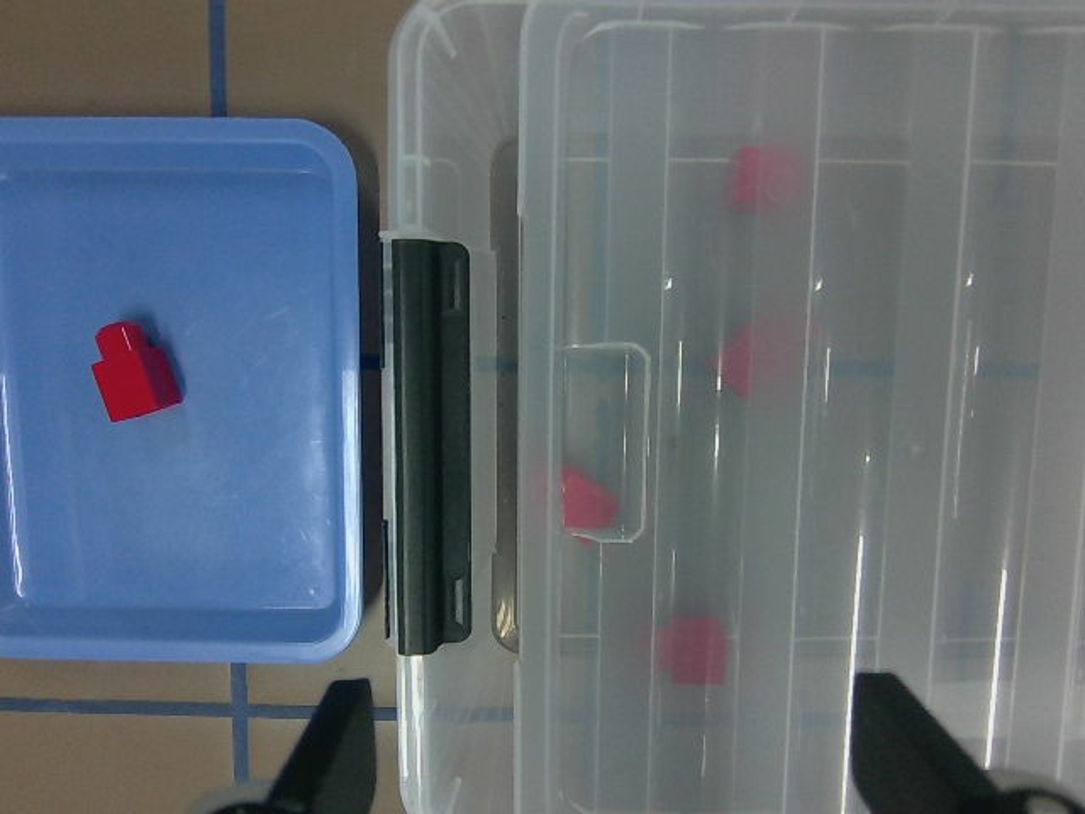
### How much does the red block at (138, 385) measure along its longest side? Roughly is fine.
about 6 centimeters

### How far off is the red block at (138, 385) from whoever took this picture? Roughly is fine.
about 48 centimeters

